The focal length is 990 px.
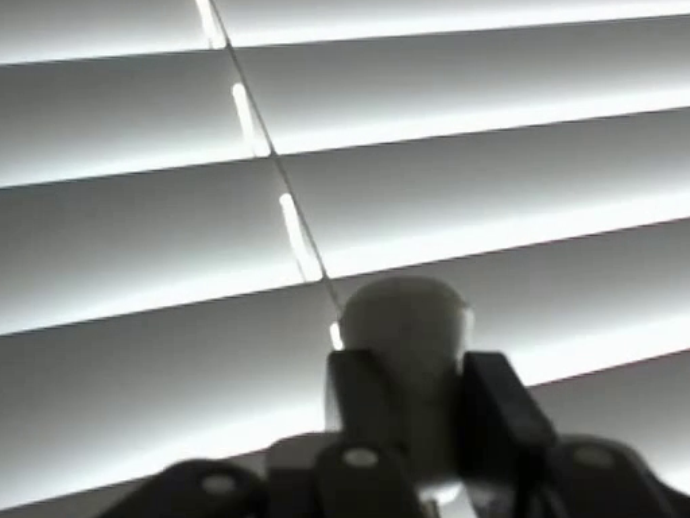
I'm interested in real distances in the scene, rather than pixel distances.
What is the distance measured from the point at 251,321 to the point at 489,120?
12.1 centimetres

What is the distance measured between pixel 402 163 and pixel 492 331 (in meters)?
0.060

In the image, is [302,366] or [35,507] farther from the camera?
[302,366]

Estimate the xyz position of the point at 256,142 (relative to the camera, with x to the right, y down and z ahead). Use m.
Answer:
(-0.027, -0.035, 0.295)

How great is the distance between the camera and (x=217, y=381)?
0.810ft

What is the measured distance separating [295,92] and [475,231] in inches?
2.76

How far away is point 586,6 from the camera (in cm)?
38.9

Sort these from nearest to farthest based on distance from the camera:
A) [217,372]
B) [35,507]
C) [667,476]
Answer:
1. [35,507]
2. [217,372]
3. [667,476]

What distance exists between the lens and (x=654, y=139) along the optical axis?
0.357 meters

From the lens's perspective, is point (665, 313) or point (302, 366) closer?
point (302, 366)

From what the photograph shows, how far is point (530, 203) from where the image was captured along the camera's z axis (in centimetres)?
32.0

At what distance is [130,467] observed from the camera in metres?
0.226

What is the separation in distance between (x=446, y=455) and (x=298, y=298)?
0.376 ft

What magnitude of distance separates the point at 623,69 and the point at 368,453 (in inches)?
11.05

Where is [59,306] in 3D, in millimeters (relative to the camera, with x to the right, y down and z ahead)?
(-72, 12, 243)

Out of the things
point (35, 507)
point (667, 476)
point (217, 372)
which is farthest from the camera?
point (667, 476)

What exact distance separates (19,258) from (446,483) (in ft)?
0.451

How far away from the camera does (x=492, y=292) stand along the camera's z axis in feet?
0.965

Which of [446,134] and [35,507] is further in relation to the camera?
[446,134]

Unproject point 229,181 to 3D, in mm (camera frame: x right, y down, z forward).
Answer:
(-33, -22, 284)

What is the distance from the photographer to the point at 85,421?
22.9 cm

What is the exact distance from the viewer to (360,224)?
0.291 meters

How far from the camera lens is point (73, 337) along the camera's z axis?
0.239 meters
